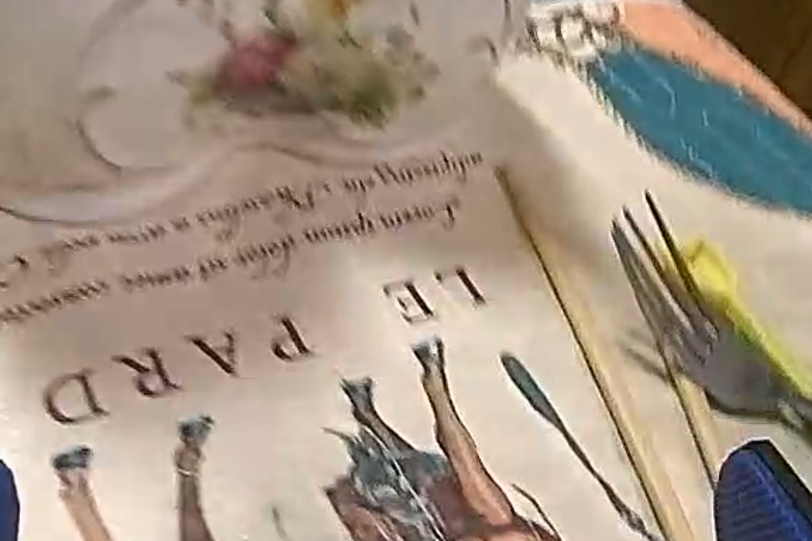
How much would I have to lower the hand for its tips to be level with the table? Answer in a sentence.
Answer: The drop is 43 mm.
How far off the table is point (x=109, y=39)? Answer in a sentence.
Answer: It's 60 mm up.
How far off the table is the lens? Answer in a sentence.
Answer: The camera is at 158 mm.
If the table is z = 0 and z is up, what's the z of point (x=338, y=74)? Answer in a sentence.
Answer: It's 36 mm up.
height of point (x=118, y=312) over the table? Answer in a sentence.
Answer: Its height is 0 mm.
